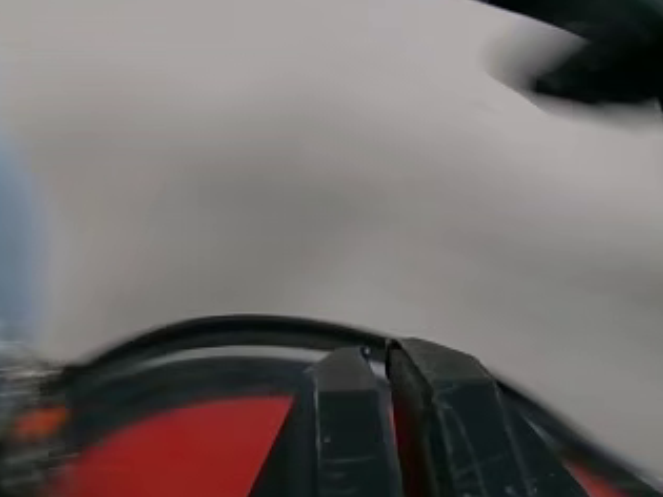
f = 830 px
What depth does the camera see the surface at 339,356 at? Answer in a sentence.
Measured from the camera, the surface at 339,356 is 8.6cm away.
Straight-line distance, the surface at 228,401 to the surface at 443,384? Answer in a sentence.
Taking depth into account, the surface at 228,401 and the surface at 443,384 are 12.2cm apart.
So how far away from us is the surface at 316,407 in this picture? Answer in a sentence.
The photo places the surface at 316,407 at a depth of 7.6cm.
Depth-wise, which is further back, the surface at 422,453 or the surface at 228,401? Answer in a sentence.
Of the two, the surface at 422,453 and the surface at 228,401, the farther is the surface at 228,401.
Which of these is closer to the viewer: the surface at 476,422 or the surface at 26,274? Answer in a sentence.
Of the surface at 26,274 and the surface at 476,422, the one nearer the lens is the surface at 476,422.
